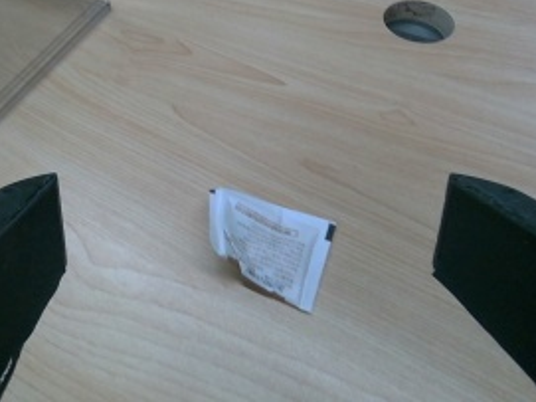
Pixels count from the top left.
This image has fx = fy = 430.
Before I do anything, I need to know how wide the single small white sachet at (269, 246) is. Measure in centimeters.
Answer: Around 6.0 cm
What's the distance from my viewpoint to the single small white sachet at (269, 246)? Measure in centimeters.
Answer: Around 21.4 cm
